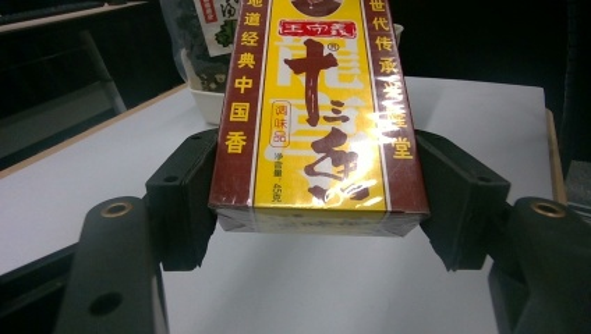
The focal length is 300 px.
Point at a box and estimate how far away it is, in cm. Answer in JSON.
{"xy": [317, 174], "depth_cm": 7.6}
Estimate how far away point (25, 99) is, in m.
1.638
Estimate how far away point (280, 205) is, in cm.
7.2
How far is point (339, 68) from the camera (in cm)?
9.3
